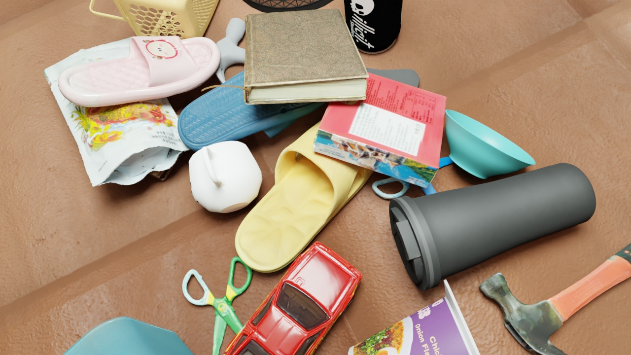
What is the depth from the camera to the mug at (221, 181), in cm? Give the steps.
Edges: (189, 176), (262, 176)
Actual size parallel to the image plane: about 9.0 cm
Size in the image = 262 - 189 = 73 px
Focal length: about 450 px
Distance = focal length * actual size / size in the image = 450 * 9.0 / 73 = 55.5 cm
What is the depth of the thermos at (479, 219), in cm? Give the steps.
Edges: (397, 248), (591, 184)
Actual size parallel to the image plane: about 23.3 cm
Size in the image = sqrt((591 - 397)^2 + (248 - 184)^2) = 204 px
Distance = focal length * actual size / size in the image = 450 * 23.3 / 204 = 51.4 cm
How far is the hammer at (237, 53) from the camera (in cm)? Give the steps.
Edges: (216, 73), (419, 76)
Actual size parallel to the image plane: about 29.6 cm
Size in the image = sqrt((419 - 216)^2 + (76 - 73)^2) = 203 px
Distance = focal length * actual size / size in the image = 450 * 29.6 / 203 = 65.6 cm
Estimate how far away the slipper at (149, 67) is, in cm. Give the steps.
Edges: (58, 80), (220, 57)
Actual size parallel to the image plane: about 22.6 cm
Size in the image = sqrt((220 - 58)^2 + (80 - 57)^2) = 164 px
Distance = focal length * actual size / size in the image = 450 * 22.6 / 164 = 62.0 cm
